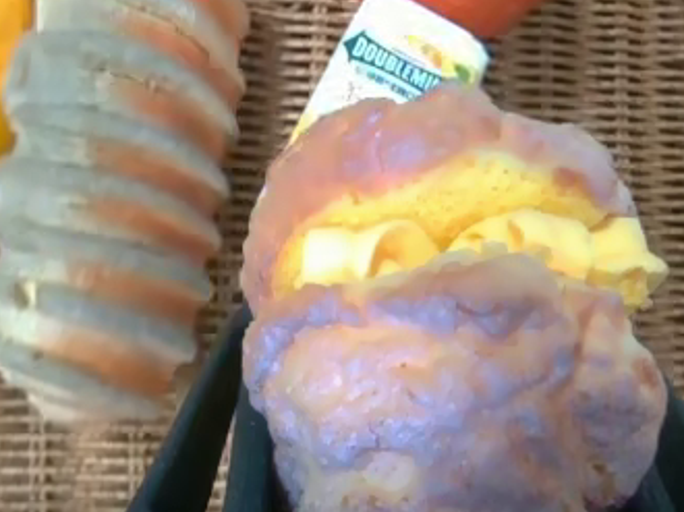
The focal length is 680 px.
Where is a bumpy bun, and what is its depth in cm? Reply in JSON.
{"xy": [454, 384], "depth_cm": 7.4}
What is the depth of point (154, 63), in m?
0.165
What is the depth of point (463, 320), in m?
0.076
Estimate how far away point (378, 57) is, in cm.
19.1
